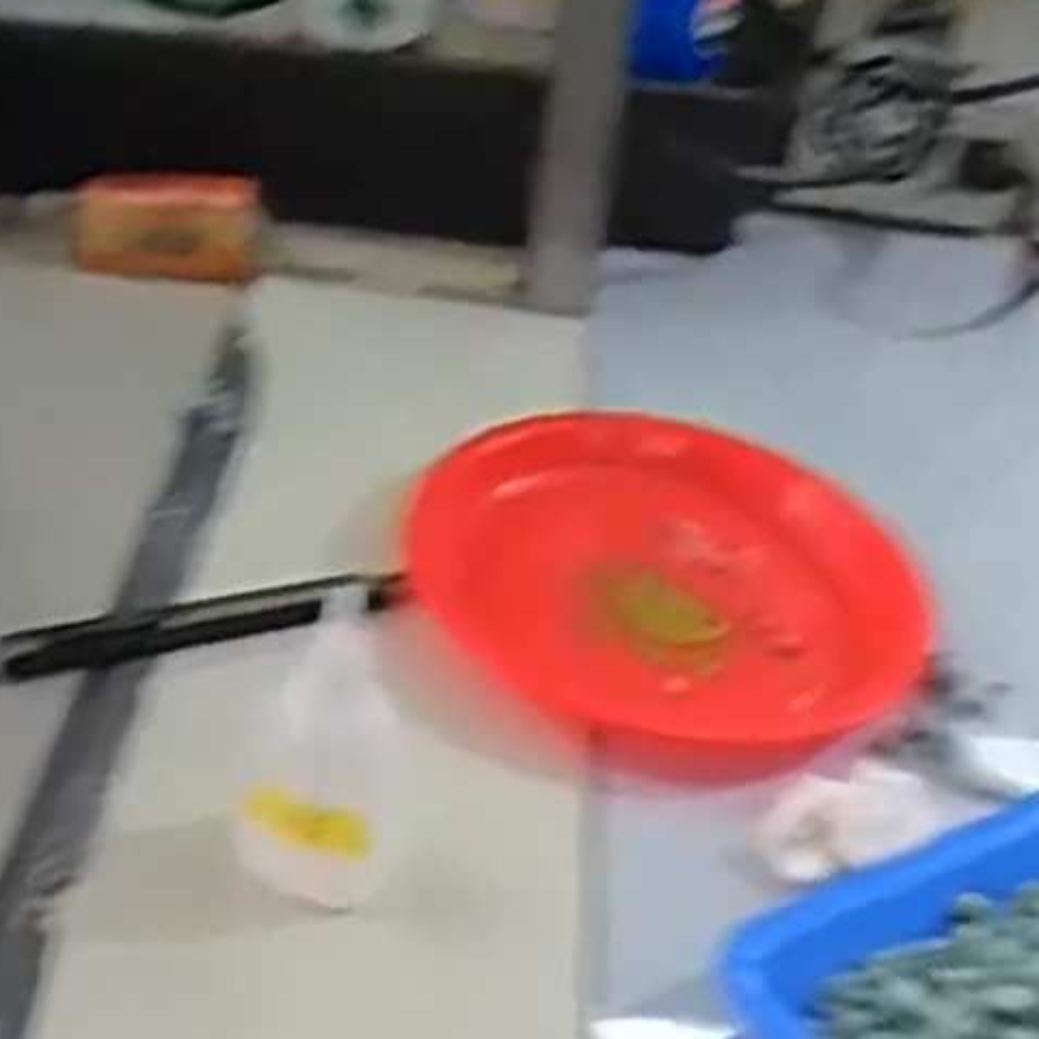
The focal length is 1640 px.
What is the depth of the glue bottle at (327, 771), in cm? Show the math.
Endpoints: (364, 608), (271, 889)
Physical size: about 7.7 cm
Size in pixels = sqrt((364 - 271)^2 + (889 - 608)^2) = 296 px
Depth = focal length * physical size / size in pixels = 1640 * 7.7 / 296 = 42.7 cm
